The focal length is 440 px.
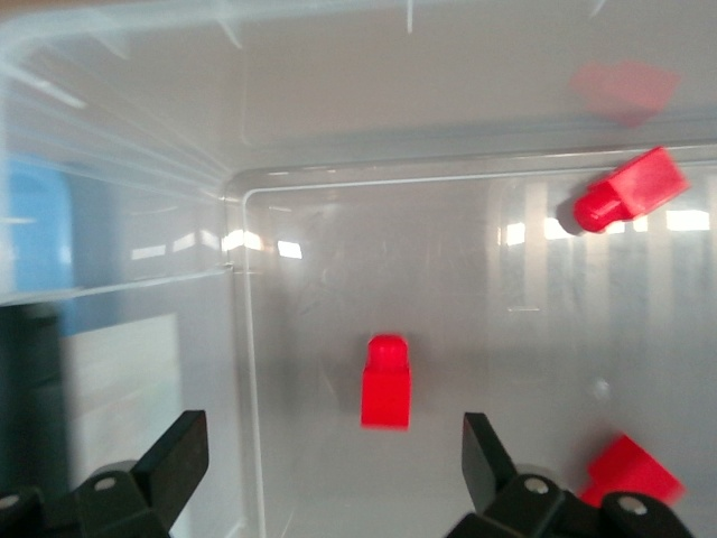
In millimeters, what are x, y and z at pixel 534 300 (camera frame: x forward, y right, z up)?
(296, 118, -19)

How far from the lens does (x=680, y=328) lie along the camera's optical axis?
0.944ft

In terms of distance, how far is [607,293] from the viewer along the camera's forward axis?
0.292 metres

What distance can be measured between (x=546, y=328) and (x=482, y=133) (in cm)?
13.8

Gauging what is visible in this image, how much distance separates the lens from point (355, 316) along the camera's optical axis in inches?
12.10

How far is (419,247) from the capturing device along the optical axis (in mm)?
302

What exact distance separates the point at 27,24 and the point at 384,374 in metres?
0.234

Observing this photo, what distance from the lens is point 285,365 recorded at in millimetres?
313

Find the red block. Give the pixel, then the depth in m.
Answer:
(387, 386), 0.274 m

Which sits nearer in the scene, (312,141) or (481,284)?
(312,141)

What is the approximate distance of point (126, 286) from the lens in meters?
0.297

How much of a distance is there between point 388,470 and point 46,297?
241 millimetres

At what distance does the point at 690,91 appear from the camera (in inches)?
8.45

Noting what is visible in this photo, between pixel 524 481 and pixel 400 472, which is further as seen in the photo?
pixel 400 472

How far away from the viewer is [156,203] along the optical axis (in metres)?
0.295

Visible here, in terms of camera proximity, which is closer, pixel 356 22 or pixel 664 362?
pixel 356 22

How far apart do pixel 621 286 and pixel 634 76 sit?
0.474ft

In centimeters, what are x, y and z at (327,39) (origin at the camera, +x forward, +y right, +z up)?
(15.8, -1.3, 8.6)
